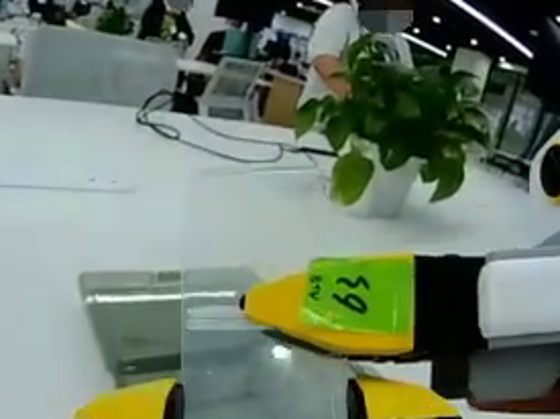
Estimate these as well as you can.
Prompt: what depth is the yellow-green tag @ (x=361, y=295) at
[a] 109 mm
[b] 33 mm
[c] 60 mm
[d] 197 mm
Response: [a] 109 mm

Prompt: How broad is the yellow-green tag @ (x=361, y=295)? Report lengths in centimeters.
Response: 1.9 cm.

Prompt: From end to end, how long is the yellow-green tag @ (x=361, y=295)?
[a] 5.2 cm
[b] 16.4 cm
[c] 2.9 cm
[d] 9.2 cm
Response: [c] 2.9 cm

